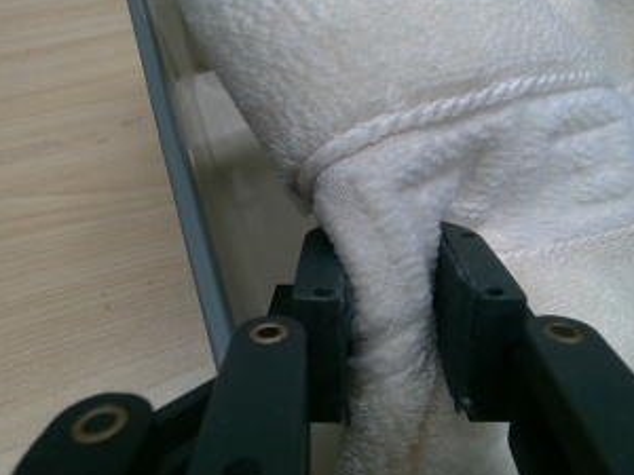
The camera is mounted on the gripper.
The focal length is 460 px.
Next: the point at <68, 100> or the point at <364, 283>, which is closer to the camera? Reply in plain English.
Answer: Comparing the point at <68, 100> and the point at <364, 283>, the smaller distance from the camera belongs to the point at <364, 283>.
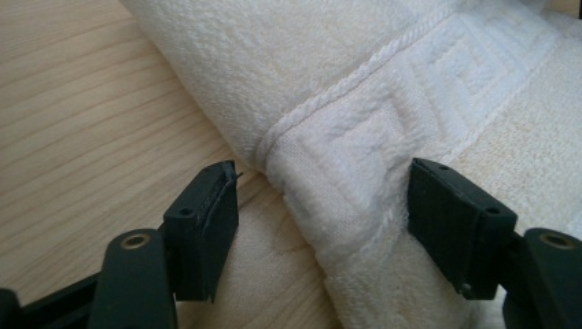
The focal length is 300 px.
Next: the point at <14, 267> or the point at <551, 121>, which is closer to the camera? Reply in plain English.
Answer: Comparing the point at <14, 267> and the point at <551, 121>, the smaller distance from the camera belongs to the point at <14, 267>.
